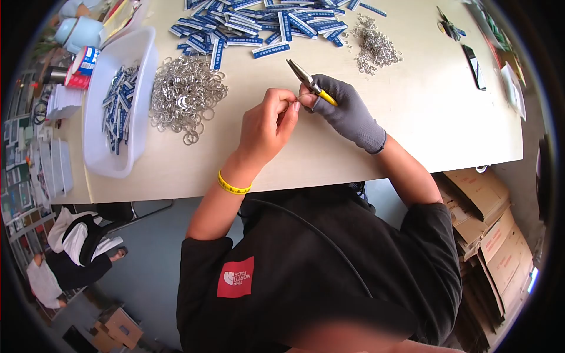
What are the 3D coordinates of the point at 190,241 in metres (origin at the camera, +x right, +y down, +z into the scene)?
(-0.164, 0.119, 0.314)

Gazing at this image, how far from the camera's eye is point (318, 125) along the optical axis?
0.964ft

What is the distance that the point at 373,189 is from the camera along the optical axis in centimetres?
103.0

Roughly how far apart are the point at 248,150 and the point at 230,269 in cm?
17.8

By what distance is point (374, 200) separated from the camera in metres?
1.05

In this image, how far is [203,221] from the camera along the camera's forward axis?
1.016 ft

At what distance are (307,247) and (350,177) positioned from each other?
0.540 ft

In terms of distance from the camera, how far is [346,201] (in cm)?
32.1

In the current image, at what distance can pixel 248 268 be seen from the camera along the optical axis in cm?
23.6

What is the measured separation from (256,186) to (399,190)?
0.934ft

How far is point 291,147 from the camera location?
0.31m

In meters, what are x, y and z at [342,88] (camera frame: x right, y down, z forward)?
(0.090, -0.124, 0.207)

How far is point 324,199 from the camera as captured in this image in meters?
0.35

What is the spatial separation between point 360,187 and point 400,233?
8.41 inches

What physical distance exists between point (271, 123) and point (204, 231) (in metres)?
0.23

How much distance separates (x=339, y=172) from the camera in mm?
325

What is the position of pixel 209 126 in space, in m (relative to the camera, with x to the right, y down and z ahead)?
(-0.126, -0.106, 0.324)
